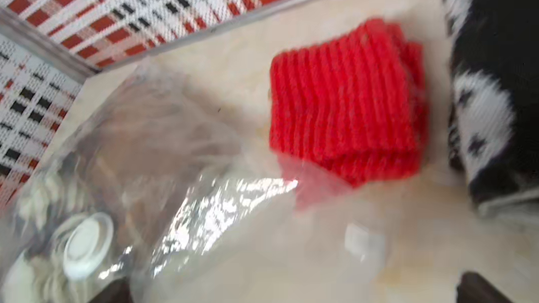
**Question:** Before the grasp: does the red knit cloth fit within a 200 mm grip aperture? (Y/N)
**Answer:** Y

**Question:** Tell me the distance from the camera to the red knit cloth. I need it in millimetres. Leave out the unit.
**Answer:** 244

